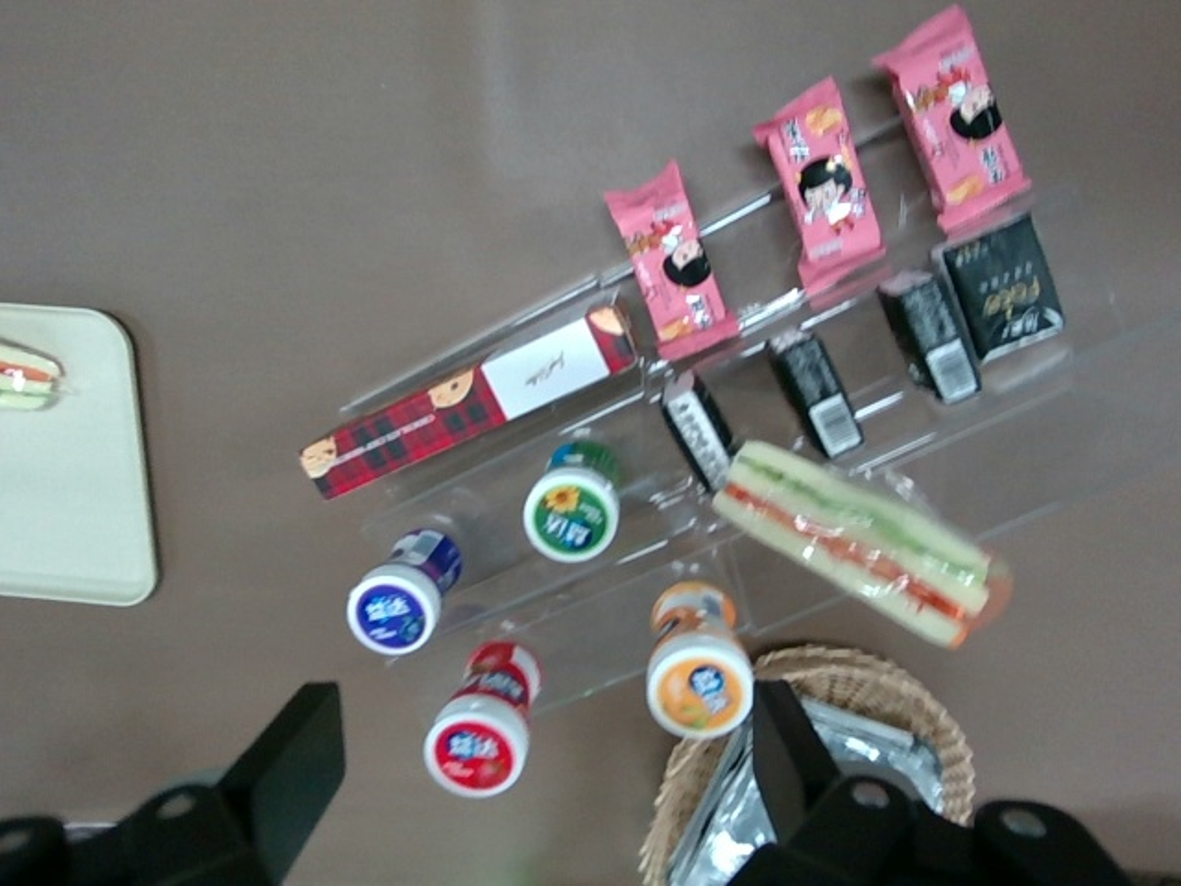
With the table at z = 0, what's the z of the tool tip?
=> The tips are 423 millimetres up.
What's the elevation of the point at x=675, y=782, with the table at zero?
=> Its height is 54 millimetres.
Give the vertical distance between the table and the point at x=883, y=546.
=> It's 224 millimetres up.
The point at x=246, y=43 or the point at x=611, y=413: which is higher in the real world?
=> It's the point at x=611, y=413.
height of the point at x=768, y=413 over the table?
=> It's 34 millimetres up.
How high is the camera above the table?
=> It's 558 millimetres up.
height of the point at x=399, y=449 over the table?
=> It's 114 millimetres up.
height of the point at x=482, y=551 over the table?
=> It's 25 millimetres up.
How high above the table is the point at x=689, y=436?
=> It's 143 millimetres up.
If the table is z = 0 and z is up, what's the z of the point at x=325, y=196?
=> It's 0 millimetres up.
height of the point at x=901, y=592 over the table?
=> It's 240 millimetres up.
